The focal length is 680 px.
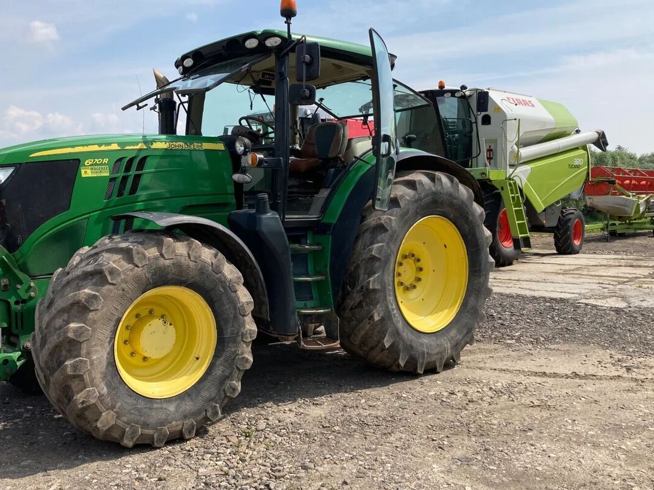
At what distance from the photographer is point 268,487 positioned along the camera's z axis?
3167mm

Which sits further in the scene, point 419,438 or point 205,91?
point 205,91

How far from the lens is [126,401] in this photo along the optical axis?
3.52m

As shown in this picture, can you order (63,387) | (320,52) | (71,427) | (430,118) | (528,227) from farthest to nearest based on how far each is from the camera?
1. (528,227)
2. (430,118)
3. (320,52)
4. (71,427)
5. (63,387)

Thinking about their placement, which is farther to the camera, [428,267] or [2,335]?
[428,267]

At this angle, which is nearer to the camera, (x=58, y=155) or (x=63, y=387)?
(x=63, y=387)

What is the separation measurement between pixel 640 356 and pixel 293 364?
2.86 metres

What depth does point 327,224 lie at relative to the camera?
477cm

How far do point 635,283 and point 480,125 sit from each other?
426cm

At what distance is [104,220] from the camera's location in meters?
4.10

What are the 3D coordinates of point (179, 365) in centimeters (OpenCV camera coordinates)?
(-85, 70, 390)

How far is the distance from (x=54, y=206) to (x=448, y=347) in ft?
9.75

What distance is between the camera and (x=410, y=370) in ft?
16.2

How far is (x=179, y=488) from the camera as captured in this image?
3160 mm

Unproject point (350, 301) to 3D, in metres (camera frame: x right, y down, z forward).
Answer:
(0.16, 0.39, 4.70)

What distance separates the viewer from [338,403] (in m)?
4.40

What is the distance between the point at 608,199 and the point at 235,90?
47.1 ft

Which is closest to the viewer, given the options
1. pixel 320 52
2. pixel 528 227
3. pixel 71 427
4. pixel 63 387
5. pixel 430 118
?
pixel 63 387

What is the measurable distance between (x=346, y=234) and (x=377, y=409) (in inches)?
48.2

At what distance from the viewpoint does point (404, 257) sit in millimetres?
5263

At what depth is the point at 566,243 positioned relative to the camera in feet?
45.5

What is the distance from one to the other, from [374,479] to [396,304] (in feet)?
5.81

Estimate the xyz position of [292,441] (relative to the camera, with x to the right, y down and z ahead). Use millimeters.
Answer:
(-191, 1090, 3742)
